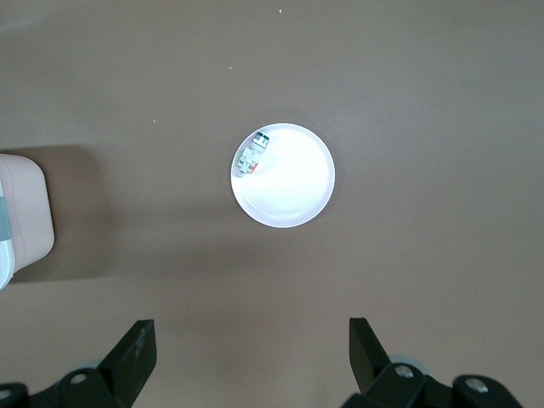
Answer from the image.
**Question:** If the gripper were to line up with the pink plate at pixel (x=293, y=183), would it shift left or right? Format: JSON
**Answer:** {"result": "right"}

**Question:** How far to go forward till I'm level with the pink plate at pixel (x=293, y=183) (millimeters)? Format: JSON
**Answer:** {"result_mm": 443}

